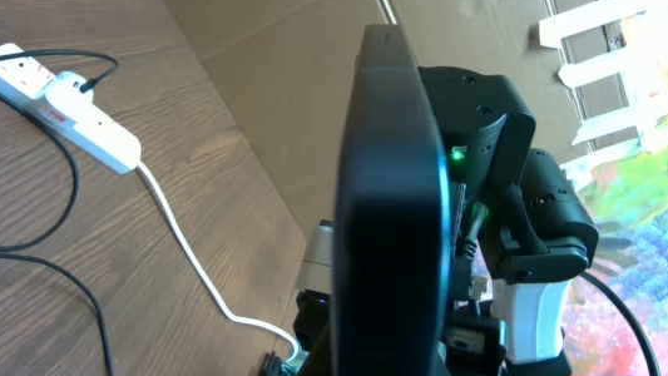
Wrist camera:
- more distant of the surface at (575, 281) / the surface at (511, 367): the surface at (575, 281)
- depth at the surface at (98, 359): 48.1 centimetres
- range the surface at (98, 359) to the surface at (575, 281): 113.4 centimetres
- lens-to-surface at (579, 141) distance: 92.8 centimetres
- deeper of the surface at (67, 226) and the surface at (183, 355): the surface at (183, 355)
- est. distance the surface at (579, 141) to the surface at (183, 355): 93.3 centimetres
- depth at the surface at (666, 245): 100.2 centimetres
